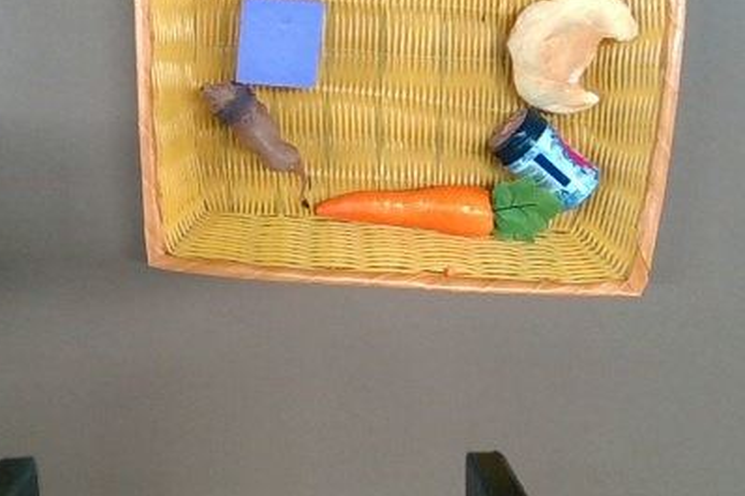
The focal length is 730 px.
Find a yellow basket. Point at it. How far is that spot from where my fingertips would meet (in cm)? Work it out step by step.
Where the fingertips would meet: pixel (255, 465), depth ~ 16.4 cm
Yellow basket: pixel (169, 87), depth ~ 55.2 cm
Forward = object depth - fingertip depth = 55.2 - 16.4 = 38.8 cm
Right of the fingertips ~ -9.1 cm
Down from the fingertips ~ -14.7 cm
Total distance = sqrt(forward**2 + right**2 + down**2) = sqrt(38.8**2 + (-9.1)**2 + (-14.7)**2) = 42.5 cm
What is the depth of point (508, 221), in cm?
57.8
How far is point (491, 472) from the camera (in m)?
0.136
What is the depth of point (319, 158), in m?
0.605
